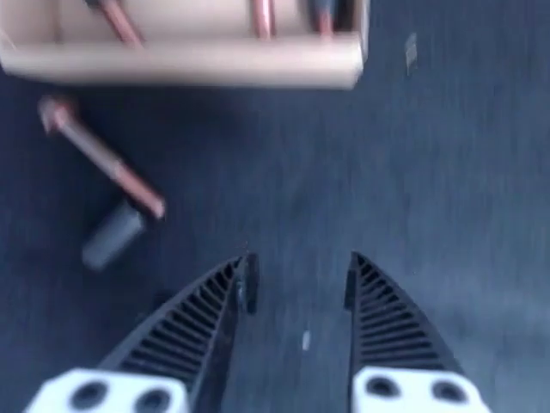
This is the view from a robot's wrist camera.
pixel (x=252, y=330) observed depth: 9 inches
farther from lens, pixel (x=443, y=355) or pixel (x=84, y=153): pixel (x=84, y=153)
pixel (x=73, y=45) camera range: 9 inches
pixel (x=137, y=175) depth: 9 inches
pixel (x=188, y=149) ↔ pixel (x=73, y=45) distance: 3 inches
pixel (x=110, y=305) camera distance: 9 inches
